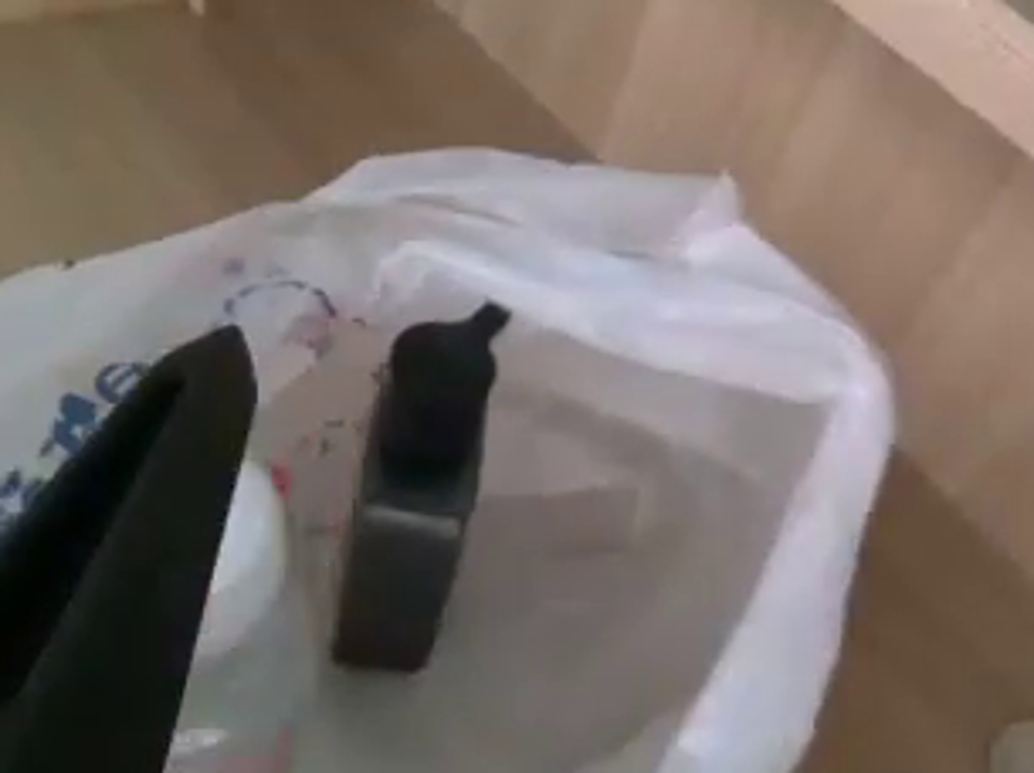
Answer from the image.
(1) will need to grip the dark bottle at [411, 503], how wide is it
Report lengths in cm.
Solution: The dark bottle at [411, 503]: about 3.5 cm.
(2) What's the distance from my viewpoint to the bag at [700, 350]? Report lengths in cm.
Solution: It's about 33.4 cm away.
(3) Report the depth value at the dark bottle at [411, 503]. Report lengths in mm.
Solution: 322 mm from the camera.
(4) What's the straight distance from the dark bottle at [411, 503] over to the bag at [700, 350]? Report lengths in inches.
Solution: About 3.8 in apart.
